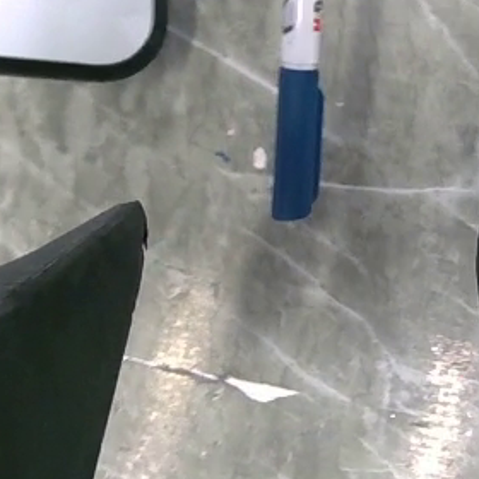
1. Before I go further, how long is the small blue marker cap? Measure in cm.
About 4.1cm.
2. gripper aperture needed for the small blue marker cap? Measure in cm.
About 1.2cm.
